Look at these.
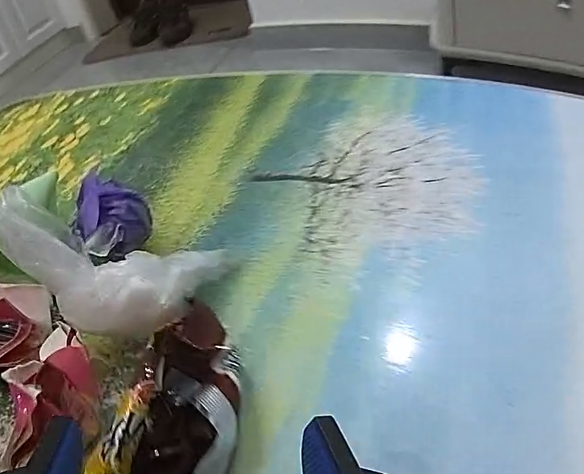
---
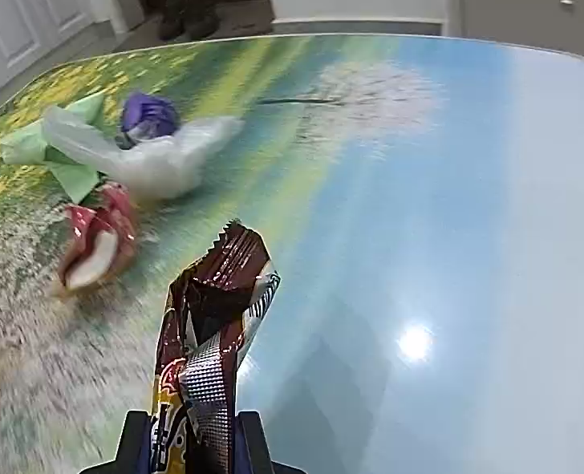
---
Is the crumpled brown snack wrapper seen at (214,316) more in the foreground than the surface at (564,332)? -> yes
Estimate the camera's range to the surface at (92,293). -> 217 mm
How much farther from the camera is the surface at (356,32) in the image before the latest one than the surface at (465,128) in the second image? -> 1189 mm
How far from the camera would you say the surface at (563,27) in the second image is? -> 1031 mm
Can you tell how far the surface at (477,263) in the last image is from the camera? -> 197 mm
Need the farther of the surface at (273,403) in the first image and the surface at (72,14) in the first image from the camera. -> the surface at (72,14) in the first image
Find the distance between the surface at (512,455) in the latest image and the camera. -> 136 mm
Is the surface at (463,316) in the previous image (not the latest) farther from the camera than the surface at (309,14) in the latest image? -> no
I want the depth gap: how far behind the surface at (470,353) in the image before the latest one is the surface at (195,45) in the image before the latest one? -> 1579 mm
